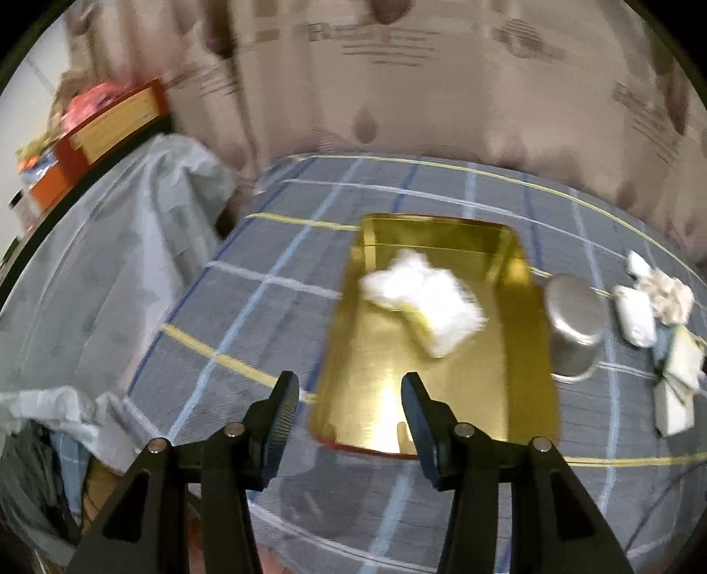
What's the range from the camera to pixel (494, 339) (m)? approx. 0.234 metres
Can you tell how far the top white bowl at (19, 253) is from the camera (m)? not in this picture
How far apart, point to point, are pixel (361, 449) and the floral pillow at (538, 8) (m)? not in the image
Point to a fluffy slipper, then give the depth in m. no fluffy slipper visible
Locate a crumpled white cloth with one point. (424, 296)
